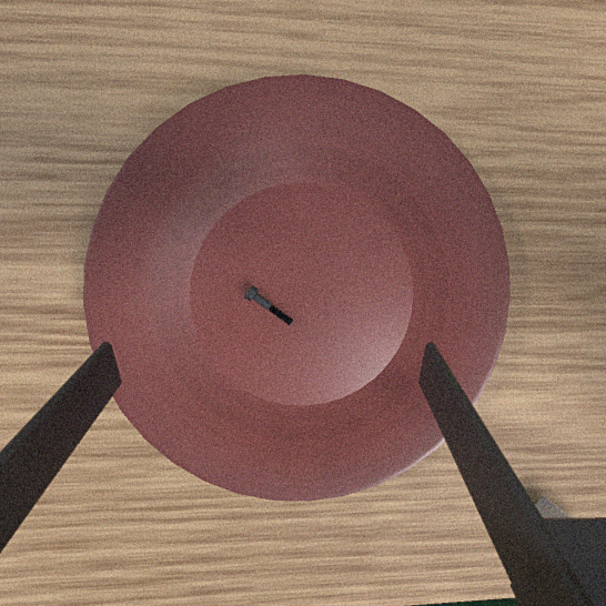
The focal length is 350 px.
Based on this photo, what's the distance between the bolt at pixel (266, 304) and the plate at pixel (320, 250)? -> Roughly 1.8 inches in a straight line.
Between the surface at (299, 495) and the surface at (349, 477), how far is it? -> My estimate is 1.2 inches.
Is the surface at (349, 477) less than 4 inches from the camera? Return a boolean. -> False
